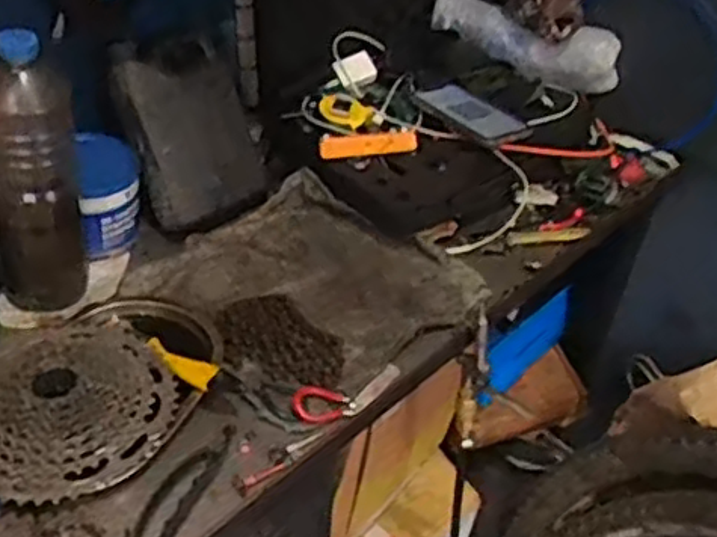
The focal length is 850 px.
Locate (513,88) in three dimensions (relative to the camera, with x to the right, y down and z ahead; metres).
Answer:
(0.196, -0.228, 1.061)

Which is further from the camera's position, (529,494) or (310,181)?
(529,494)

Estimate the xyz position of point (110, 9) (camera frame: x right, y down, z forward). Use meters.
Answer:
(-0.236, -0.247, 0.816)

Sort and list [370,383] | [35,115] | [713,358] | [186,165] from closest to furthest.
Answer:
[35,115] → [370,383] → [186,165] → [713,358]

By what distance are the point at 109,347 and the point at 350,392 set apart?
220 millimetres

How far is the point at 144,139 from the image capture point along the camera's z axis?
86.8cm

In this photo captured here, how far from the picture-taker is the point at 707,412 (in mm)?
1123

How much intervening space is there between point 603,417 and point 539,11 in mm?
657

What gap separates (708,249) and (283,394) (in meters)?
0.644

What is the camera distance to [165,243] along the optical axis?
91.8 cm

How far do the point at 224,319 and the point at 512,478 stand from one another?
644mm

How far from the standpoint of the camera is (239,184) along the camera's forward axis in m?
0.934

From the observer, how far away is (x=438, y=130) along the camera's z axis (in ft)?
3.294

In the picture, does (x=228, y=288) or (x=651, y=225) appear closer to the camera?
(x=228, y=288)

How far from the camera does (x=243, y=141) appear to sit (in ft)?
3.109

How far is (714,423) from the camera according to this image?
112.2cm

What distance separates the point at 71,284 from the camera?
0.817 meters

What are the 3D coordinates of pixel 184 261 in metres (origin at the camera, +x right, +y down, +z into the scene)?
(-0.173, -0.007, 0.855)

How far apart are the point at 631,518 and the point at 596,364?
293mm

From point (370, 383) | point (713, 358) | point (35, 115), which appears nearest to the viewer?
point (35, 115)

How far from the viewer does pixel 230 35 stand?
95.1cm

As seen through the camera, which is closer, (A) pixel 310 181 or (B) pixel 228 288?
(B) pixel 228 288

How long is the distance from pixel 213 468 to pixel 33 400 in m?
0.148
